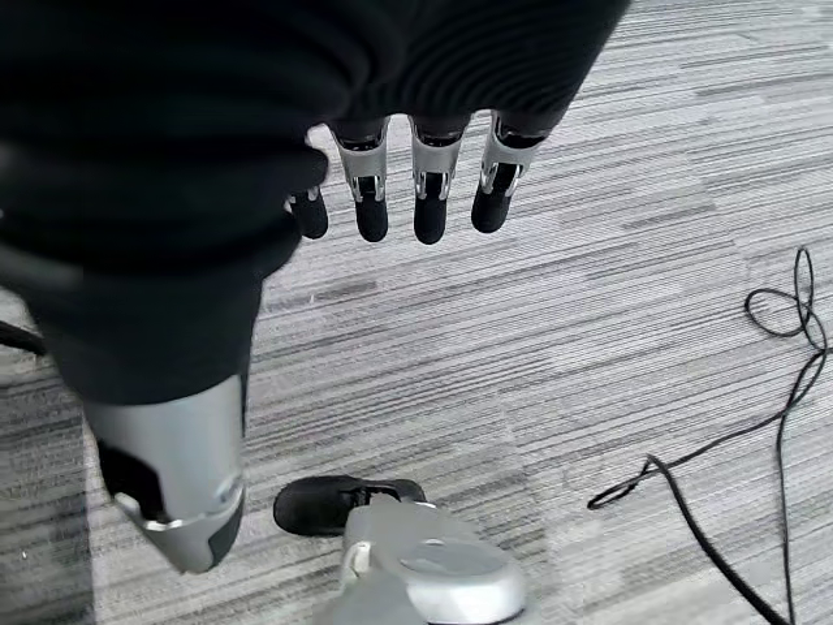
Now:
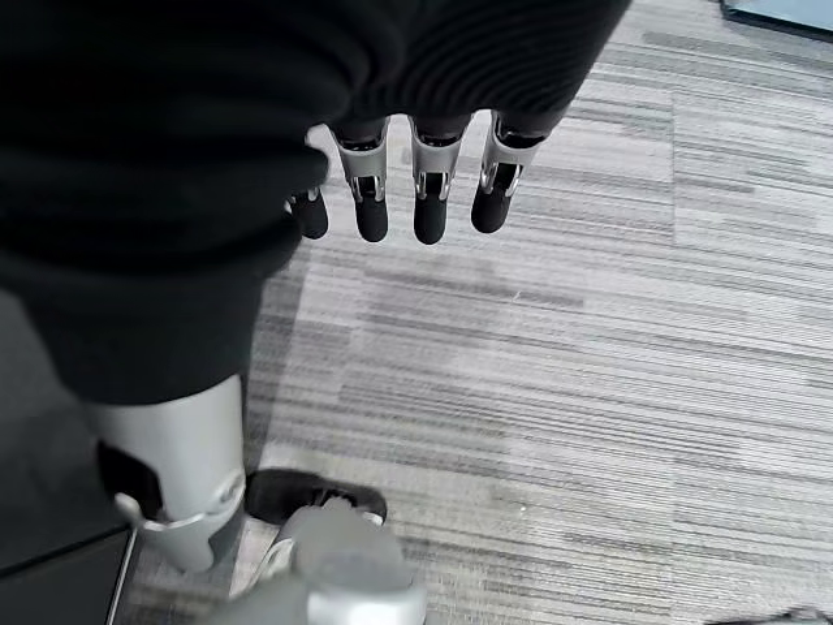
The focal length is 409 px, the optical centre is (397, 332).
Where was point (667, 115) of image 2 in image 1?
hidden
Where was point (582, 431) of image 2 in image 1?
[415, 401]
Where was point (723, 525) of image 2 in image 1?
[562, 431]
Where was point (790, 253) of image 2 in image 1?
[537, 173]
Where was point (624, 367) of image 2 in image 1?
[432, 327]
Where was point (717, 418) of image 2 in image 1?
[525, 339]
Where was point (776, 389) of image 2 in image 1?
[564, 294]
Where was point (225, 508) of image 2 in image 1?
on the gripper
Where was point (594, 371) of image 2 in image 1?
[407, 342]
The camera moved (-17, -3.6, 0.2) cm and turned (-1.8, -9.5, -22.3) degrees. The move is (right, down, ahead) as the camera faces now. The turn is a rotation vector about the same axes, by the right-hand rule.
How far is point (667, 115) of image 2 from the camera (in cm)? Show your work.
Same point in image 1: hidden, so can't triangulate
Depth by eye ≈ 67.7 cm
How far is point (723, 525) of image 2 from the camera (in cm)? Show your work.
Same point in image 1: (562, 431)
Lens distortion: small
Corrected for the turn = (562, 431) rotated by (1.8, 9.5, 22.3) degrees = (590, 497)
Parallax in x = 590 - 723 = -133 px
Pixels from centre = 590 - 397 = 193 px
Depth = (focal length × move right - pixels from centre × move ahead) / parallax = (409 × (-17) - 193 × 0.2) / (-133) = (-6953 - 38.6) / (-133) = -6991.6 / (-133) = 52.6 cm
